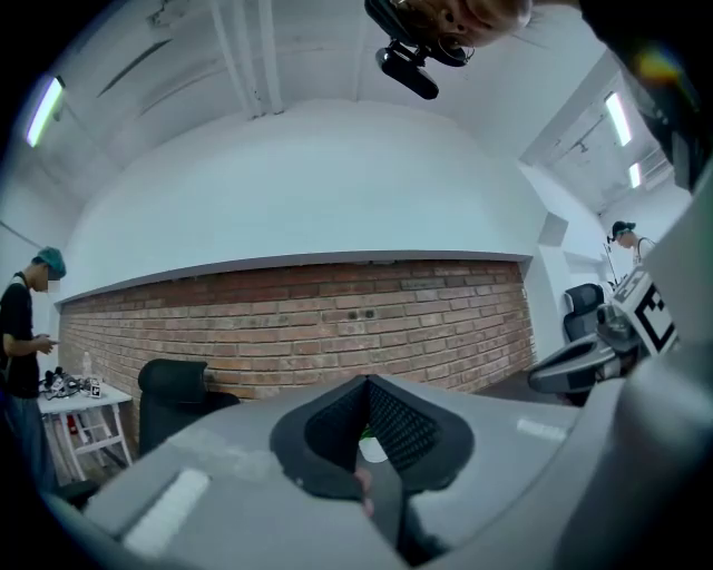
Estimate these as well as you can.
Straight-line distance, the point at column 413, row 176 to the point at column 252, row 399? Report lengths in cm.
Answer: 127.0
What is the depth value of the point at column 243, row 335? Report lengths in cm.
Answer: 60.4
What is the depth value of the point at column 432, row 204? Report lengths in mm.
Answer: 714
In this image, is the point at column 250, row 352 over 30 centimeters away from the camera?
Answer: yes
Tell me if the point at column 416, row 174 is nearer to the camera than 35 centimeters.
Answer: no
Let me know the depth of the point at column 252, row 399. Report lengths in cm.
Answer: 53.7
